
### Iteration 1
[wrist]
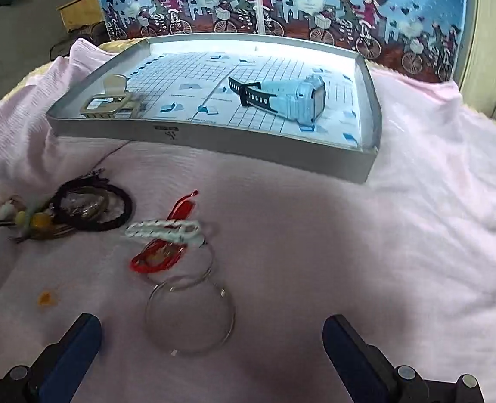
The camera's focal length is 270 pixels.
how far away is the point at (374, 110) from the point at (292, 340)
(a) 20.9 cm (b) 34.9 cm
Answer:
a

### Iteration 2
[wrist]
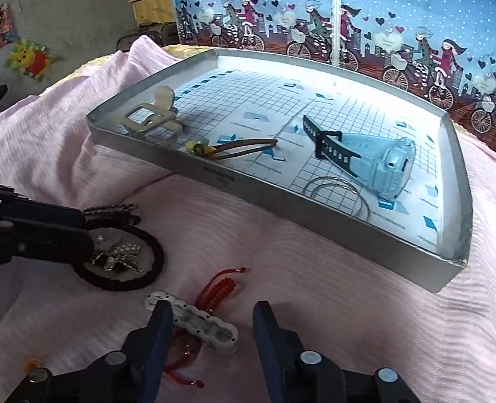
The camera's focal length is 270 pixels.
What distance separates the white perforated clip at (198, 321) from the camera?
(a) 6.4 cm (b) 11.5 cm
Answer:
b
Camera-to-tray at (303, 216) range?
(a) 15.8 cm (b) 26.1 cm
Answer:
a
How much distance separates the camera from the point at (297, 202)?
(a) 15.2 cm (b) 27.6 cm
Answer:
a
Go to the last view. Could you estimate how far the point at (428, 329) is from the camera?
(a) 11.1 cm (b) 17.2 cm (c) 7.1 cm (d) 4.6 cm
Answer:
a
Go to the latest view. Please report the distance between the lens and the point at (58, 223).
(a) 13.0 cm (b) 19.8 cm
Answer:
a
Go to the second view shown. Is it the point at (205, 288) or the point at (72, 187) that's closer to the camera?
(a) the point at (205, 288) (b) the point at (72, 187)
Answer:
a
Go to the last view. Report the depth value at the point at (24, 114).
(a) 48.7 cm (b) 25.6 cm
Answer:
b
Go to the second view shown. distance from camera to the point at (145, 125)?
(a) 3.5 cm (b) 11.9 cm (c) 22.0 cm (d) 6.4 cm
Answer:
c
